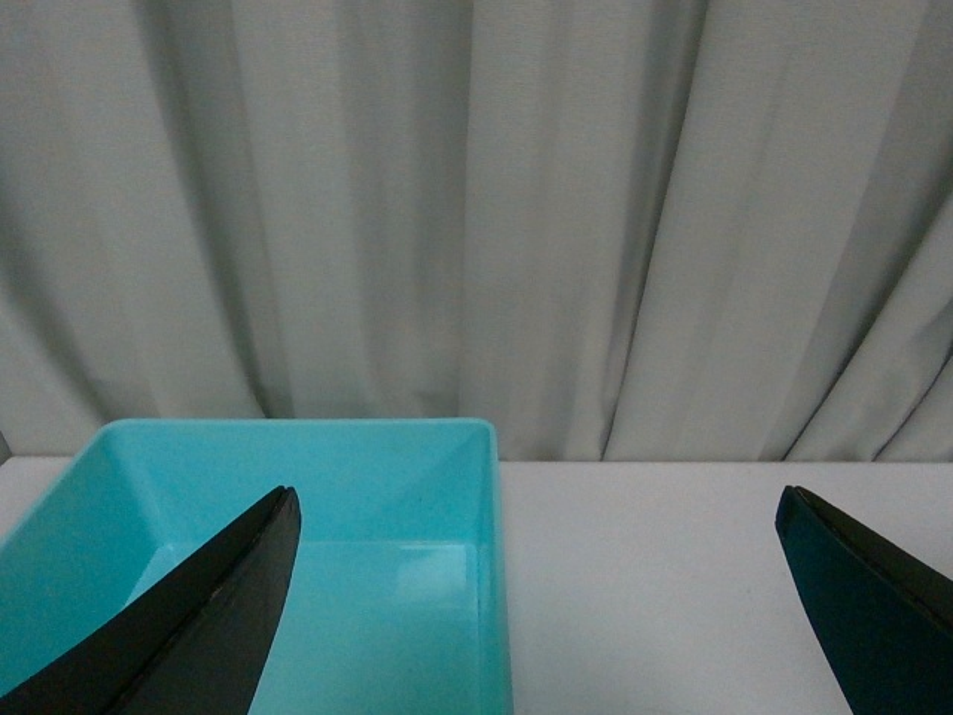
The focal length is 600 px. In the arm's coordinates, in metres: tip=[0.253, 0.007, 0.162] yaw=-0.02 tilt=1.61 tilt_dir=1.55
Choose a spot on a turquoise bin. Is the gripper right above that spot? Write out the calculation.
Turquoise bin: at (392, 626)
Going straight down, the gripper lands: below the image
Error right in the image ≈ -0.055 m
Error up in the image ≈ 0.172 m
Image right, in the arm's axes = (cos(yaw), sin(yaw)) = (cos(-0.02), sin(-0.02)) = (1.000, -0.020)
Image up, in the arm's axes = (-sin(yaw), cos(yaw)) = (0.020, 1.000)
Move = error right · image right + error up · image up = -0.055 · (1.000, -0.020) + 0.172 · (0.020, 1.000) = (-0.052, 0.173) m
New position = tip + move = (0.253, 0.007) + (-0.052, 0.173) = (0.201, 0.180) m
Length of the move = √((-0.052)² + 0.173²) = 0.181 m
Lined up (within 0.02 m)? 0.181 ≥ 0.02, so no
